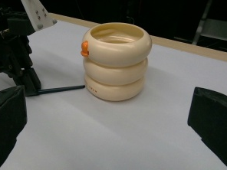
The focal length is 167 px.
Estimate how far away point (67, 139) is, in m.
0.22
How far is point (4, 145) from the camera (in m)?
0.07
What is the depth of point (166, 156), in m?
0.19
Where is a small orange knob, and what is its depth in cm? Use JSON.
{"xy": [85, 48], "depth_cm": 22.9}
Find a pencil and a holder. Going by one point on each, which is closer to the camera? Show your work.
Pencil: pixel (62, 89), depth: about 29.3 cm
Holder: pixel (116, 63), depth: about 21.8 cm
Depths: 21.8 < 29.3
Closer to the camera: holder
